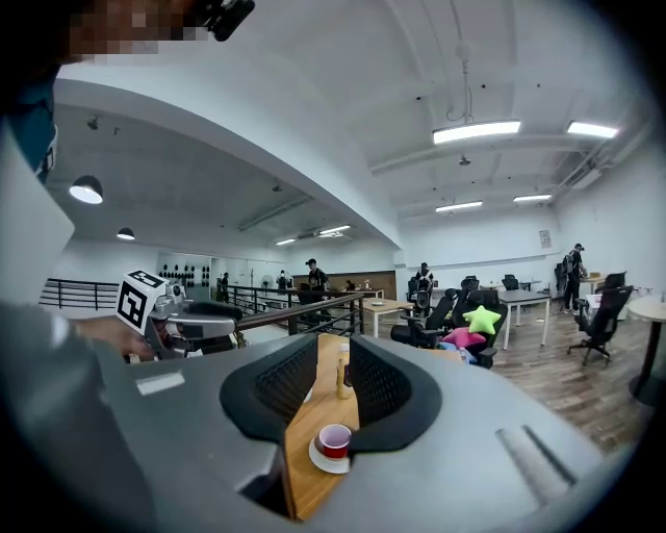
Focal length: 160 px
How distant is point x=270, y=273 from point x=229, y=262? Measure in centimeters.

169.3cm

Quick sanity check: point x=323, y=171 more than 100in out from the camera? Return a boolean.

false

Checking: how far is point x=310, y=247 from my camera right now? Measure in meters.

6.705m

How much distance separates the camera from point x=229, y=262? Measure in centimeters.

560.9cm

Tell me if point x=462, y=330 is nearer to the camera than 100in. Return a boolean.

true

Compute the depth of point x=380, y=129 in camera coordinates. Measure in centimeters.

220.1cm

